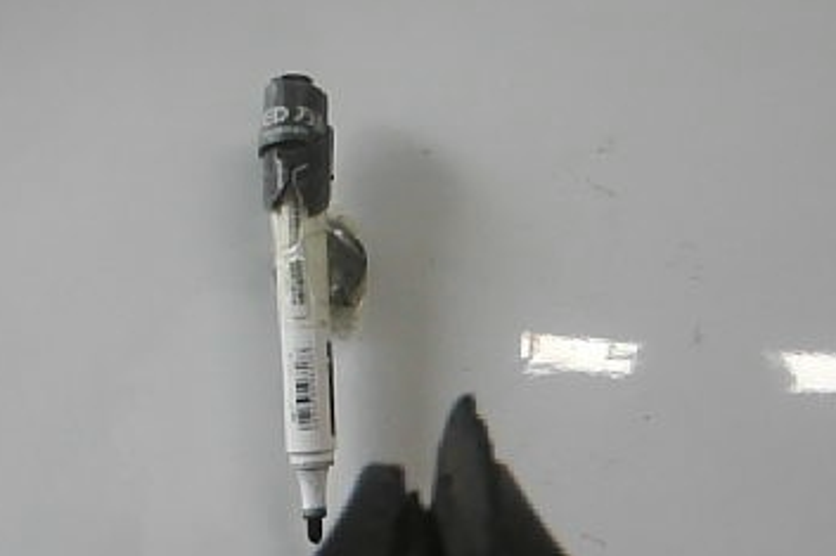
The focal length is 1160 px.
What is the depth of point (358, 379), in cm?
35.7
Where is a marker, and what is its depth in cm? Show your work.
Position in the image: (292, 131)
Endpoints: (295, 74), (298, 490)
Apparent size = √((298 - 295)² + (490 - 74)²) = 416 px
Physical size ≈ 12.2 cm
Depth = focal length × physical size / apparent size = 1160 × 12.2 / 416 = 34.0 cm
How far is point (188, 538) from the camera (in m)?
0.350
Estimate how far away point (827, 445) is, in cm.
35.3
